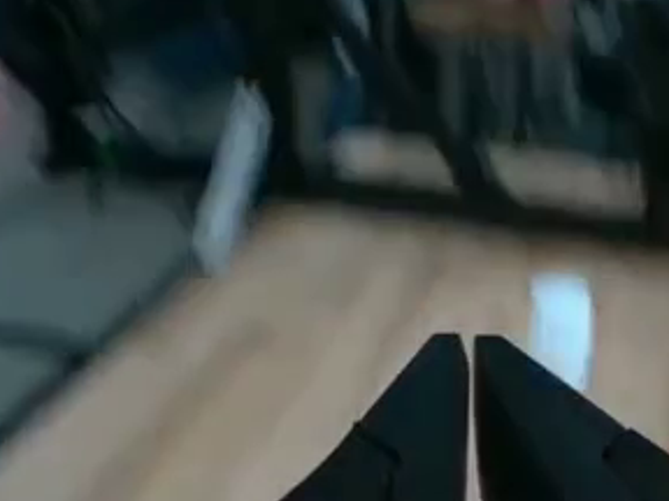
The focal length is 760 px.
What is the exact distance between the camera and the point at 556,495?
6.4 cm

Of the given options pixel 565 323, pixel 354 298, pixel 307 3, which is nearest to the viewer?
pixel 565 323

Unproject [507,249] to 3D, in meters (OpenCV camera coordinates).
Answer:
(0.148, -0.001, 0.631)

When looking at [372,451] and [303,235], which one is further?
[303,235]

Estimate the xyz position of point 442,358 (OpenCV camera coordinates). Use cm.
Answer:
(1.4, 1.3, 9.3)

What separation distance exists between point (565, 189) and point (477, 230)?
98mm

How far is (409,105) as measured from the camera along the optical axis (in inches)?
25.34

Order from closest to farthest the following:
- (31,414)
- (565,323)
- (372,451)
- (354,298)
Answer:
1. (372,451)
2. (565,323)
3. (31,414)
4. (354,298)

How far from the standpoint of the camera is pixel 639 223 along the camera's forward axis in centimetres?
62.0

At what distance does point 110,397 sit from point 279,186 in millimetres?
296

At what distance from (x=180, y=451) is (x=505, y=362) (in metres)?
0.382

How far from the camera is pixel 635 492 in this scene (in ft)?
0.199

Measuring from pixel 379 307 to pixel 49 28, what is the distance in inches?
17.64

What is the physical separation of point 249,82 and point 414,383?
638mm

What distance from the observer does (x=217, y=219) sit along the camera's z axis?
66.5cm

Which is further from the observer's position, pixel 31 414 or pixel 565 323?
pixel 31 414

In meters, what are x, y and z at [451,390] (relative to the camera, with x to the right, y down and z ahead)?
(0.013, 0.016, 0.085)

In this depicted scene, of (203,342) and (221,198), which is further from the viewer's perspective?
(221,198)

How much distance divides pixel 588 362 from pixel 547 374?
1.422ft

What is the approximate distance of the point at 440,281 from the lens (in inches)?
23.36

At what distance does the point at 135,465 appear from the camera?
17.21 inches

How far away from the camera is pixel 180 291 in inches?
23.68

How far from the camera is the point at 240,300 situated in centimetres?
58.4
